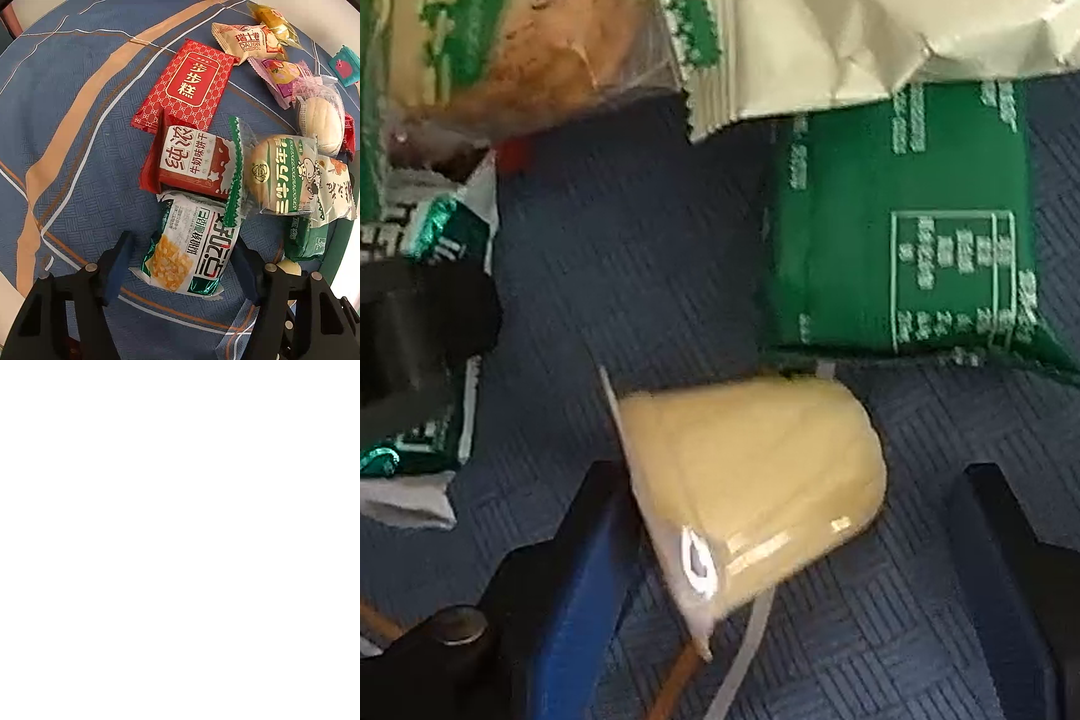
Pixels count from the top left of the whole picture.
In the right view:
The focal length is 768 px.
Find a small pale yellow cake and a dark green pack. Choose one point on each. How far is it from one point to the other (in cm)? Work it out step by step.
Small pale yellow cake: at (760, 484), depth ≈ 10.6 cm
Dark green pack: at (904, 235), depth ≈ 11.3 cm
Gap across the image ≈ 4.1 cm
Depth gap = 11.3 - 10.6 = 0.7 cm
Straight-line distance = √(gap across the image² + depth gap²) = √(4.1² + 0.7²) = 4.2 cm
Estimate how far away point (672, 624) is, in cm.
12.8
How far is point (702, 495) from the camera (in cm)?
10.3
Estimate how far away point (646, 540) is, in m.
0.110
